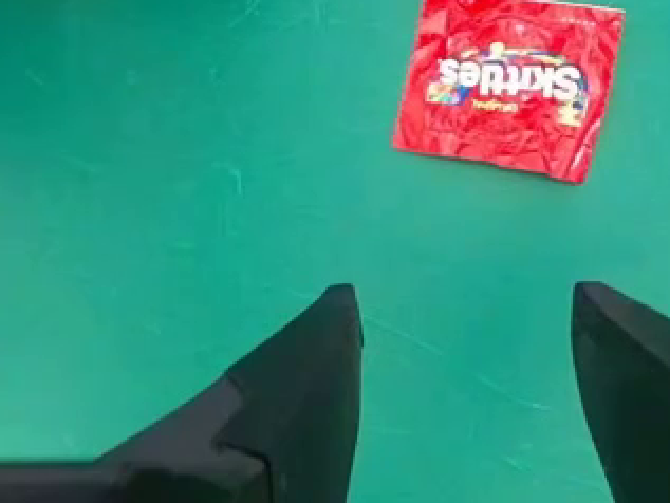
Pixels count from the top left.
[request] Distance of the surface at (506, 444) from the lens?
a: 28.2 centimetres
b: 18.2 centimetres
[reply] a
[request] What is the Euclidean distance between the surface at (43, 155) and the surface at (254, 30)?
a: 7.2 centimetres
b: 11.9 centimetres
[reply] b
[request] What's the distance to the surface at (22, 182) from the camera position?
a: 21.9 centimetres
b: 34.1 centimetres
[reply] b
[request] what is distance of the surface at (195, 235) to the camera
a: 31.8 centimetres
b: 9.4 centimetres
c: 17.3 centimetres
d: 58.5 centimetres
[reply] a
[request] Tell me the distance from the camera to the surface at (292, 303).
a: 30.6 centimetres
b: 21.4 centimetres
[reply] a
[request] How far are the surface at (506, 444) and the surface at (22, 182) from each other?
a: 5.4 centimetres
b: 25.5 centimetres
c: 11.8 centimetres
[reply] b
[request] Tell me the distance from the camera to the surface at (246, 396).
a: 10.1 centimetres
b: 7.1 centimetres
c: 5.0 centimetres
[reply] b
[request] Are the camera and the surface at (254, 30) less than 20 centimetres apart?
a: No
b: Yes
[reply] a
